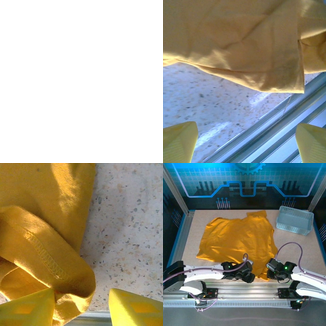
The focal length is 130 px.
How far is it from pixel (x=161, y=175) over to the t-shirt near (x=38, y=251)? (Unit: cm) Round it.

10 cm

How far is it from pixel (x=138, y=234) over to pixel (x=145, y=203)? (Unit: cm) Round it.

2 cm

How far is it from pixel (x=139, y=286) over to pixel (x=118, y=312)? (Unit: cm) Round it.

5 cm

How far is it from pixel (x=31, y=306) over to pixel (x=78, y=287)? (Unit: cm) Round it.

3 cm

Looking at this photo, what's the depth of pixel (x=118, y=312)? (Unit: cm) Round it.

7 cm

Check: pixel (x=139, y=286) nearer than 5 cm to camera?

no

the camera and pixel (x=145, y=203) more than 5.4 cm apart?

yes

